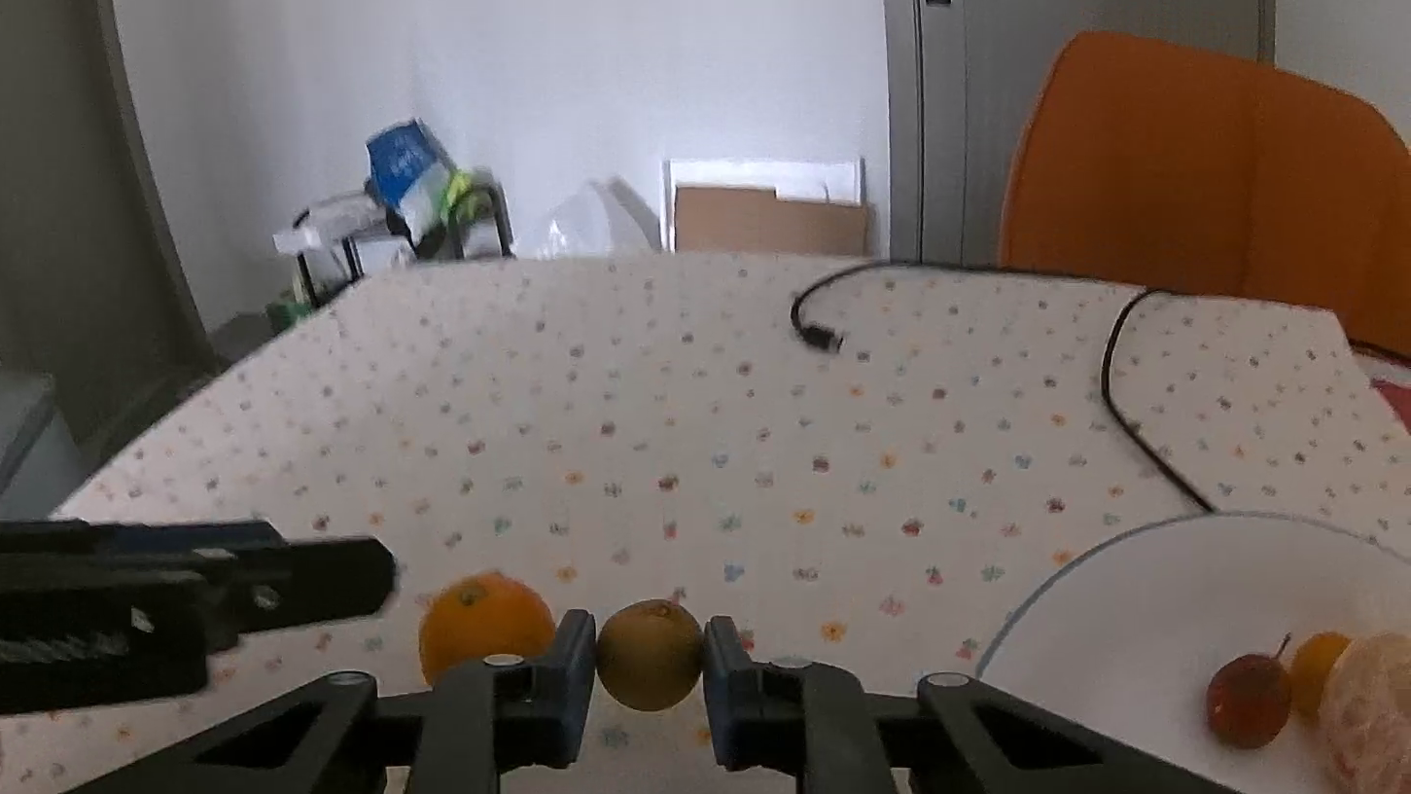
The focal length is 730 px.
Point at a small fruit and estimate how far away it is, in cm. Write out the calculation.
Pixel: (652, 645)
Opposite edges: (650, 601), (650, 711)
Size in pixels = 711 − 601 = 110 px
True size ≈ 2.1 cm
Distance = focal length × true size / size in pixels = 730 × 2.1 / 110 = 13.9 cm
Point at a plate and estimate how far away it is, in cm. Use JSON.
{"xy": [1121, 640], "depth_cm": 15.3}
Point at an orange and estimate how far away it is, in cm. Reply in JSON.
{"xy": [489, 614], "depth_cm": 18.6}
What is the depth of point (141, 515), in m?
0.30
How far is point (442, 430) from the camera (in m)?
0.33
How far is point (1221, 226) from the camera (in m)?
0.46
